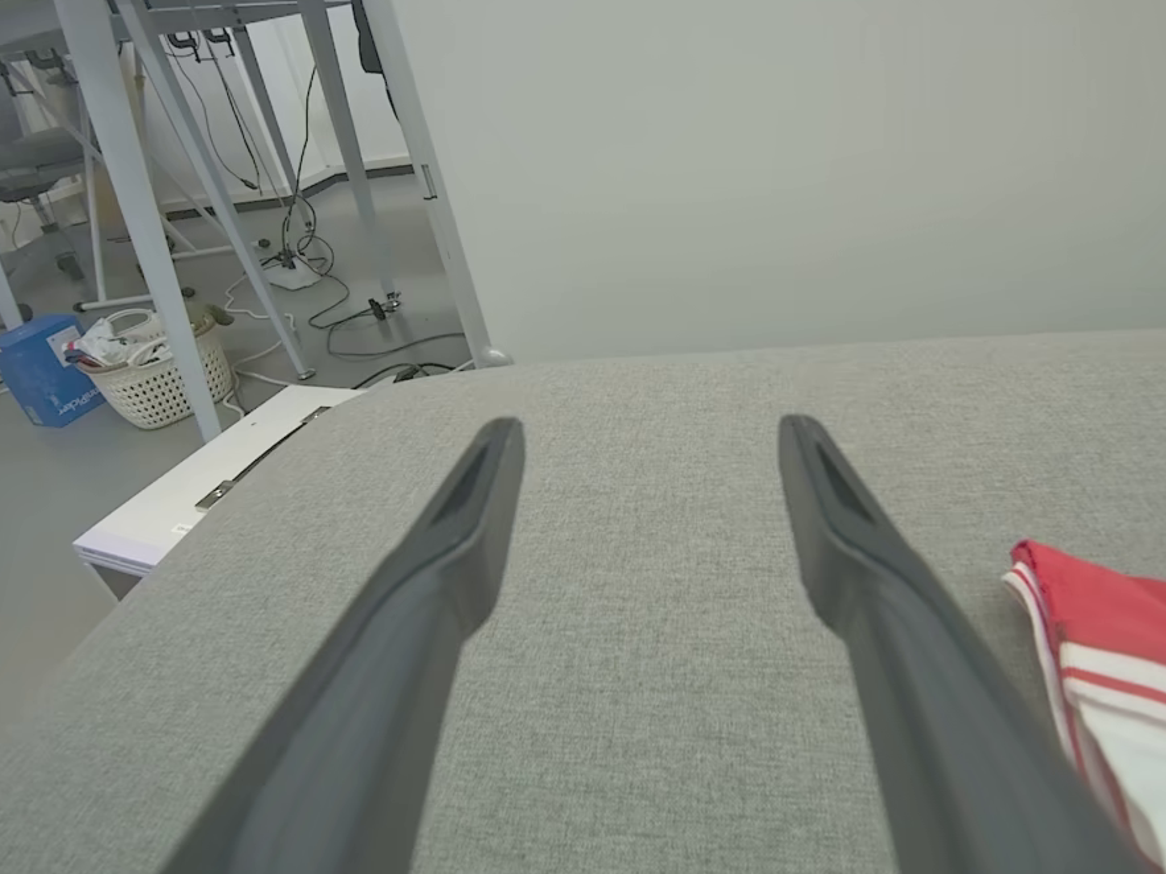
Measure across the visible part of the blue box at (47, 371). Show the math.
Real size ≈ 23.3 cm
Edges: (25, 324), (71, 420)
Size in pixels = √((71 - 25)² + (420 - 324)²) = 106 px
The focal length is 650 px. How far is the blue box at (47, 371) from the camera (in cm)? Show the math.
Depth = focal length · real size / size in pixels = 650 · 23.3 / 106 = 142.9 cm
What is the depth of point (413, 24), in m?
0.576
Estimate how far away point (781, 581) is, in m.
0.252
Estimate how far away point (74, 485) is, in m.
1.245
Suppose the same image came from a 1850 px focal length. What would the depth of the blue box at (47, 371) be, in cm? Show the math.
Depth = focal length · real size / size in pixels = 1850 · 23.3 / 106 = 406.7 cm
